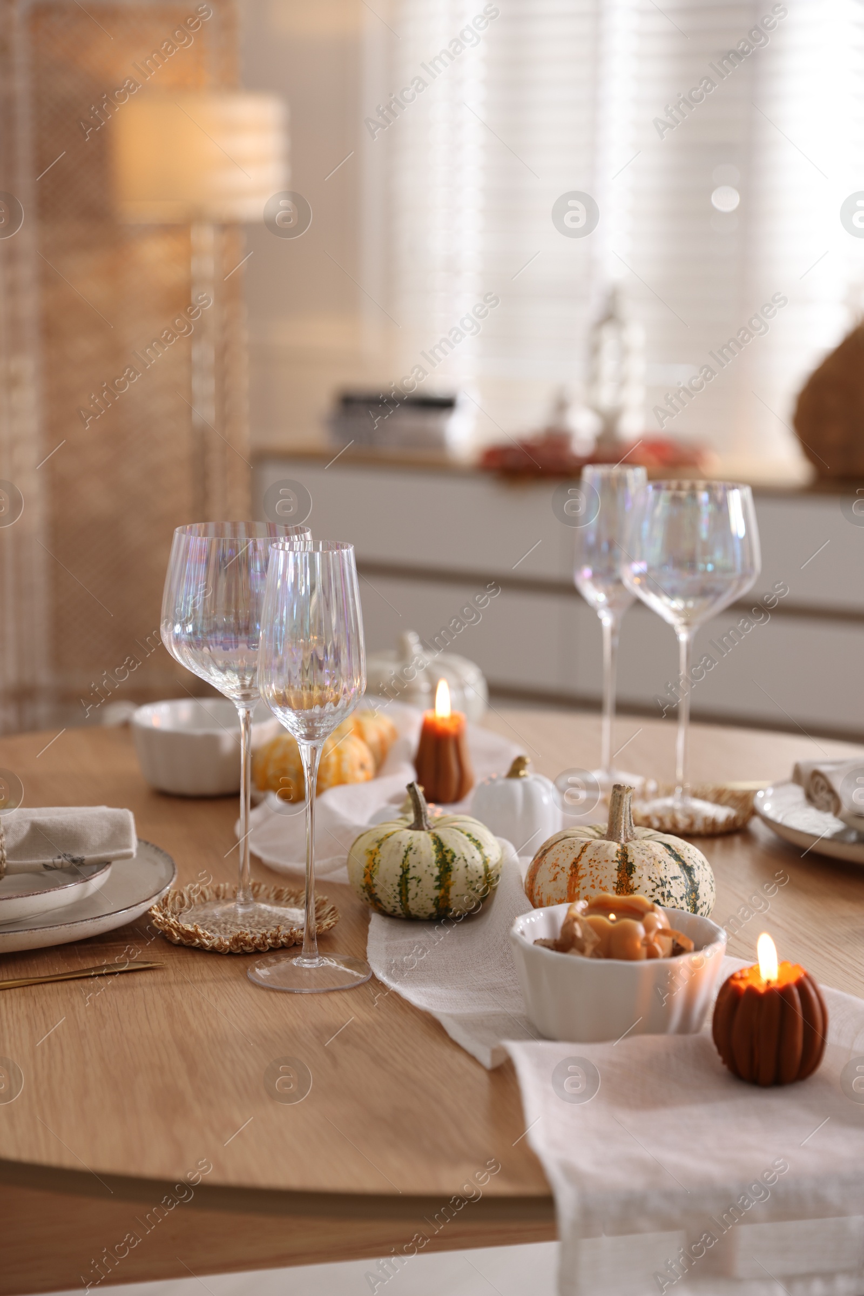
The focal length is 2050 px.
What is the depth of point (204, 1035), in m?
1.126
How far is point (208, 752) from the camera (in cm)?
152.8
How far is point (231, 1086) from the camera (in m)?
1.073
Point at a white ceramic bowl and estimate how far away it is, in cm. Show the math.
Location: (614, 981)
Opposite edges: (518, 976), (715, 984)
Size in pixels = √((715 − 518)² + (984 − 976)²) = 197 px
True size ≈ 10.4 cm
Distance from the camera = focal length × true size ÷ size in pixels = 2050 × 10.4 ÷ 197 = 108.2 cm
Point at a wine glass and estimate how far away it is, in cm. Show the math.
Location: (311, 712)
Opposite edges: (307, 992), (311, 544)
Size in pixels = √((311 − 307)² + (992 − 544)²) = 448 px
True size ≈ 24.9 cm
Distance from the camera = focal length × true size ÷ size in pixels = 2050 × 24.9 ÷ 448 = 113.9 cm
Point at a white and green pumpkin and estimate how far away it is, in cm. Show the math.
Location: (621, 863)
Opposite edges: (534, 858), (711, 870)
Size in pixels = √((711 − 534)² + (870 − 858)²) = 177 px
True size ≈ 10.5 cm
Distance from the camera = focal length × true size ÷ size in pixels = 2050 × 10.5 ÷ 177 = 121.6 cm
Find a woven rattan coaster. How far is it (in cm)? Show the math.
Location: (238, 940)
Opposite edges: (152, 919), (338, 919)
Size in pixels = 338 − 152 = 186 px
True size ≈ 11.4 cm
Distance from the camera = focal length × true size ÷ size in pixels = 2050 × 11.4 ÷ 186 = 125.6 cm
